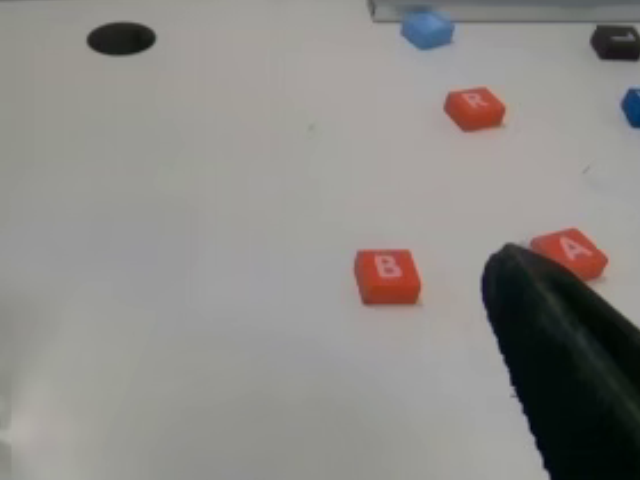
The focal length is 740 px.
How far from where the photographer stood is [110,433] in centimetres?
33.6

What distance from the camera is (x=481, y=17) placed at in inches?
27.30

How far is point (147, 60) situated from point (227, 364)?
318mm

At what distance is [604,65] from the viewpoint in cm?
66.4

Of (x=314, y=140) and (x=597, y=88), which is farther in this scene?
(x=597, y=88)

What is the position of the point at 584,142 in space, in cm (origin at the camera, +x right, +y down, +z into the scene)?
(17.8, -6.6, 57.8)

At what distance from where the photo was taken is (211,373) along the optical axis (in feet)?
1.223

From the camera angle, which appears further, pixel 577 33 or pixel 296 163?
pixel 577 33

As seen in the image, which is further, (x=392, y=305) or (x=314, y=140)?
(x=314, y=140)

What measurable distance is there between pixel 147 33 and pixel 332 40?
15.7 centimetres

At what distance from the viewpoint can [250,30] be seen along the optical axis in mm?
649

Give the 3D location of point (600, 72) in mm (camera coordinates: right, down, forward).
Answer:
(213, -131, 657)

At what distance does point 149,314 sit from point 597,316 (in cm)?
31.5

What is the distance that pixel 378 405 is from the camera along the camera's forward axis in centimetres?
37.6

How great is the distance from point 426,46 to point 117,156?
0.943 feet

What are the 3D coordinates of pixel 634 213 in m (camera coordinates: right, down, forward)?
(0.191, -0.015, 0.522)

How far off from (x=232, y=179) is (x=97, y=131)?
110 mm

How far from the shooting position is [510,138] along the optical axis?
57.0cm

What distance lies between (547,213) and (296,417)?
0.234m

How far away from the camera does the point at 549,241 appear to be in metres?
0.470

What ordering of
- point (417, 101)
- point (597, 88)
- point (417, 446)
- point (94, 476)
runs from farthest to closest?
1. point (597, 88)
2. point (417, 101)
3. point (417, 446)
4. point (94, 476)

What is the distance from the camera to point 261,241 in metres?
0.455

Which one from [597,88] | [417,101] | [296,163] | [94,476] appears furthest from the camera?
[597,88]
